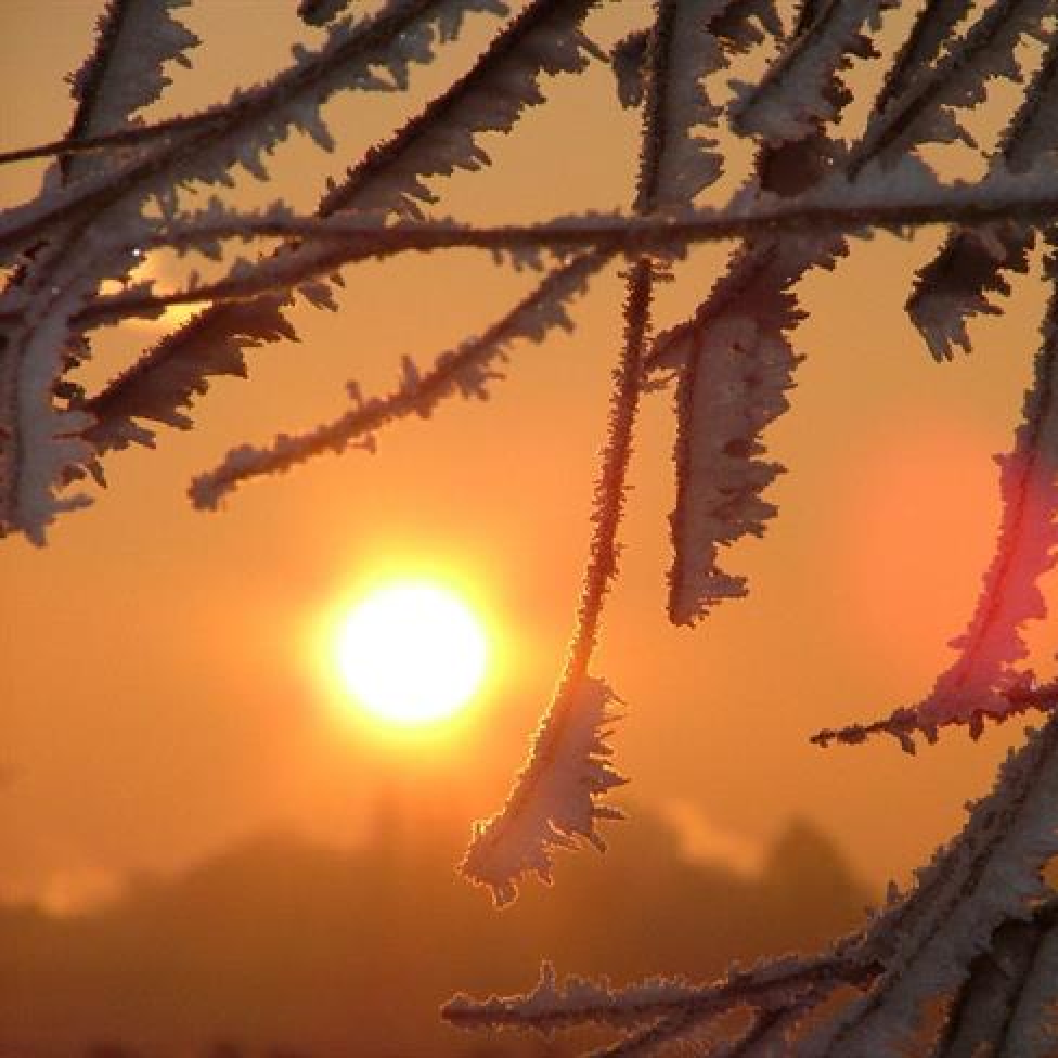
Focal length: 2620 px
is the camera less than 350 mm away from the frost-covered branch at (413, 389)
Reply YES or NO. NO
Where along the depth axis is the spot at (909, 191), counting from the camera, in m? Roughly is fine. I'd say 0.48 m.
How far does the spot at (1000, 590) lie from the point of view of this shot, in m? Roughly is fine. That's 0.55 m.
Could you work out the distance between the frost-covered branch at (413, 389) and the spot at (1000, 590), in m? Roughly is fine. They're about 0.13 m apart.
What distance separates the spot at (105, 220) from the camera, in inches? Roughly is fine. Around 20 in.
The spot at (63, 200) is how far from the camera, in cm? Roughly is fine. Roughly 50 cm from the viewpoint.
